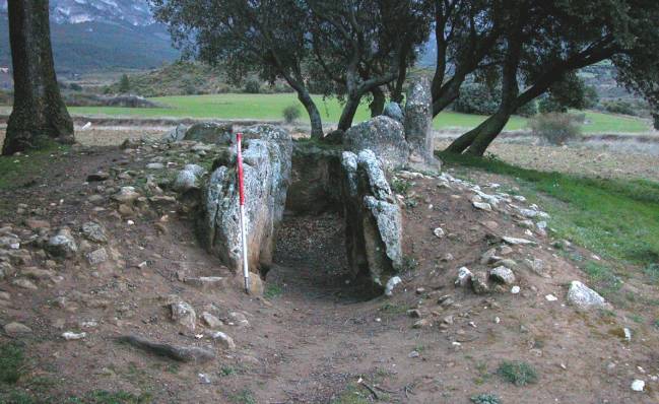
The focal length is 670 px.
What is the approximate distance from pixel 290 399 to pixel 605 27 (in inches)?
706

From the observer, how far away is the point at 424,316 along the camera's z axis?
968 centimetres

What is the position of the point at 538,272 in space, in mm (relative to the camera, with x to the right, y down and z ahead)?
(3173, 1071, 10180)

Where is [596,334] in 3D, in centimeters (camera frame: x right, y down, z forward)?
(348, 172, 873)

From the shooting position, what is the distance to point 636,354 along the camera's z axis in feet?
27.2

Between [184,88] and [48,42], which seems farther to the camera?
[184,88]

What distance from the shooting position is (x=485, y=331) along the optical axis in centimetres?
880

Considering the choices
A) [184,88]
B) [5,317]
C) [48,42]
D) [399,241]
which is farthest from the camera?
[184,88]

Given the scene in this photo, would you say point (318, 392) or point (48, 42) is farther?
point (48, 42)

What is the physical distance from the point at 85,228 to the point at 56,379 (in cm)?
354

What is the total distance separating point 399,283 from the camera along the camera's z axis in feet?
36.3

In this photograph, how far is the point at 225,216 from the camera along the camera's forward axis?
10.7 m

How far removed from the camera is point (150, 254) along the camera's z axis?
1002 centimetres

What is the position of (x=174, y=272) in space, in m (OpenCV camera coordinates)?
(-2.27, 1.03, 9.79)

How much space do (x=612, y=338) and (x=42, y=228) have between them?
8.04 metres

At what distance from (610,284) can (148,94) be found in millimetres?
58592

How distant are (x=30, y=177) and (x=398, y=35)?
1348cm

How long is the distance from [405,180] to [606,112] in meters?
50.8

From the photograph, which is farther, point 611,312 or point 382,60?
point 382,60

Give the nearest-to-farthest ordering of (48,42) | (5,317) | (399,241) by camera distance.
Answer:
(5,317)
(399,241)
(48,42)

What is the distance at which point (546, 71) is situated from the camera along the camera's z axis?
23.3 meters

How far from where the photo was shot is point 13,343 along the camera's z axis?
7.02 metres

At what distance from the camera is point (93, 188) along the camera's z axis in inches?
464
